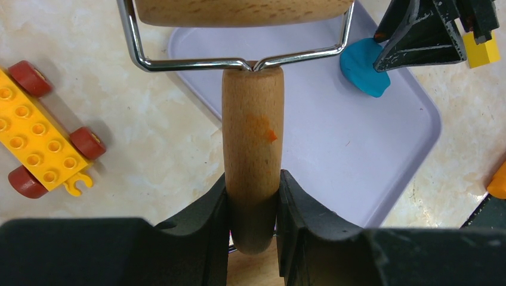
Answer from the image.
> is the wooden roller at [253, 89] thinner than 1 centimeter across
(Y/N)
N
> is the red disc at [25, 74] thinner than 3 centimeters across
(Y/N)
Y
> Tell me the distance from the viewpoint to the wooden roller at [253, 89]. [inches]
Roughly 3.4 inches from the viewpoint.
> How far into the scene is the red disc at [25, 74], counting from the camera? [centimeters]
Its depth is about 19.0 centimeters.
